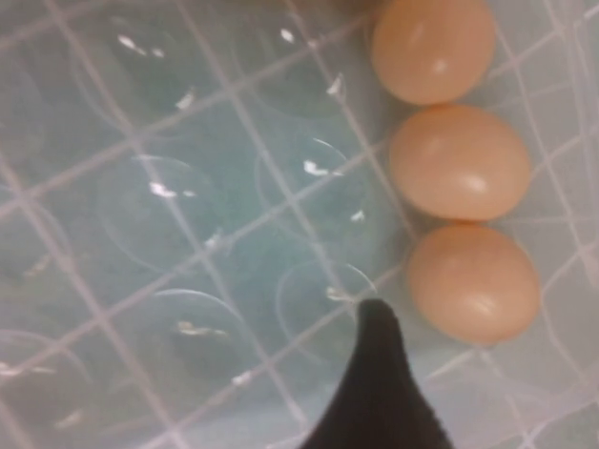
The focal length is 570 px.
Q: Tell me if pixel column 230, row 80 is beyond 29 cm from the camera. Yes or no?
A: no
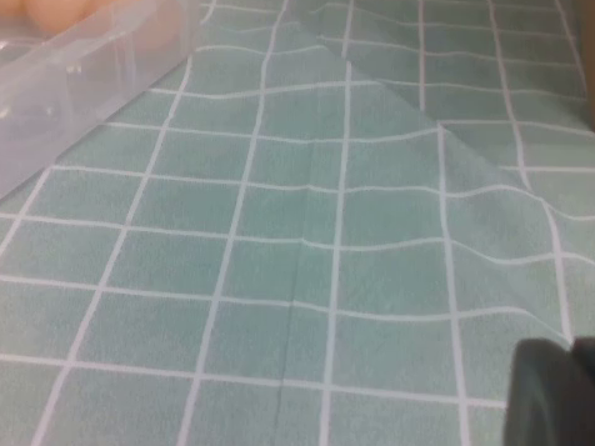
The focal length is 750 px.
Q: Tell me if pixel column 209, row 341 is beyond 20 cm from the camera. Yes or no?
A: yes
